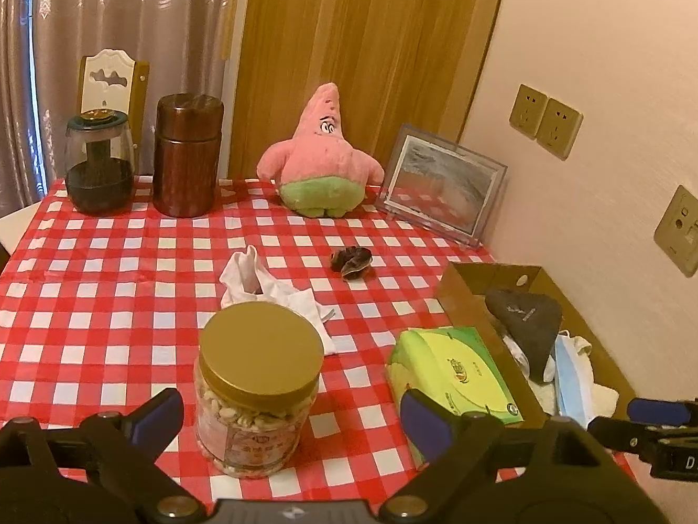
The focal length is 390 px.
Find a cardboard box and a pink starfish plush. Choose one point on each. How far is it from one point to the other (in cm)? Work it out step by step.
Cardboard box: at (463, 295), depth ~ 50.4 cm
Pink starfish plush: at (322, 156), depth ~ 62.4 cm
Gap across the image ~ 29.9 cm
Depth gap = 62.4 - 50.4 = 12.0 cm
Total distance = sqrt(gap across the image**2 + depth gap**2) = sqrt(29.9**2 + 12.0**2) = 32.2 cm
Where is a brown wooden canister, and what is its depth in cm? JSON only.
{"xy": [187, 156], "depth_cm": 57.5}
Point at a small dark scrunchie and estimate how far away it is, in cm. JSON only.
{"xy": [350, 262], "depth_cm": 55.8}
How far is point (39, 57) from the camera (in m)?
1.079
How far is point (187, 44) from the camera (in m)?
1.202
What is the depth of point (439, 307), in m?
0.562
